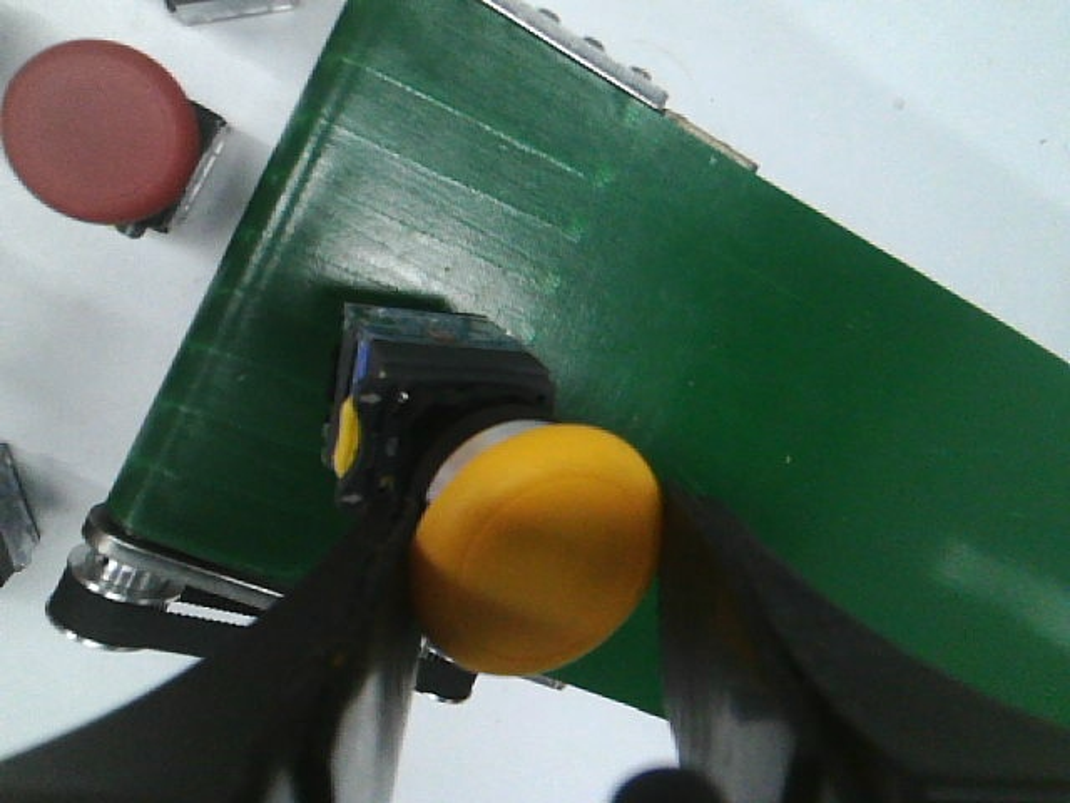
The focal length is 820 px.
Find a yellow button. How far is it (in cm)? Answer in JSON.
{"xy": [537, 547], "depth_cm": 11.5}
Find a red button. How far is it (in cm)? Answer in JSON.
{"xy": [97, 124], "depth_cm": 17.3}
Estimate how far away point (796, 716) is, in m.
0.075
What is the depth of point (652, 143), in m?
0.211
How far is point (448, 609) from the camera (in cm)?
11.3
